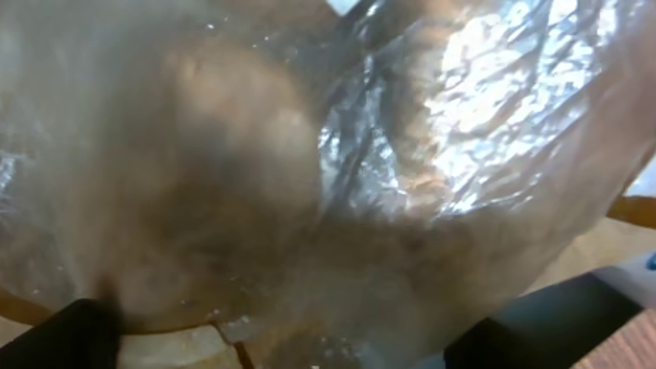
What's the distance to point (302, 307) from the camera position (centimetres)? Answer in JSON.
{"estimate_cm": 9.3}
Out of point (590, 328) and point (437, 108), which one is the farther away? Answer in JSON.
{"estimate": "point (590, 328)"}
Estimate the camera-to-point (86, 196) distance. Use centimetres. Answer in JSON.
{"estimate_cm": 8.9}
